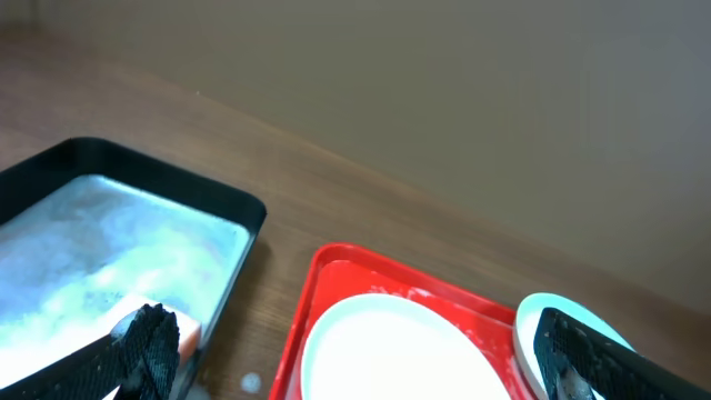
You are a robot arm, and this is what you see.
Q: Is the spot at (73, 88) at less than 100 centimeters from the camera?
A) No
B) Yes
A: B)
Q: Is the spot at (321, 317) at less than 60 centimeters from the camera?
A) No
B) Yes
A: B)
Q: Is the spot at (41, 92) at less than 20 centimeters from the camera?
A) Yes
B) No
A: B)
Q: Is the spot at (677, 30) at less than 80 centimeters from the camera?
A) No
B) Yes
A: B)
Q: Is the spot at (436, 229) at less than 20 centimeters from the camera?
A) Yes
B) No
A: B)
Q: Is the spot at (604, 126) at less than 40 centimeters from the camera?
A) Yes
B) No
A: B)
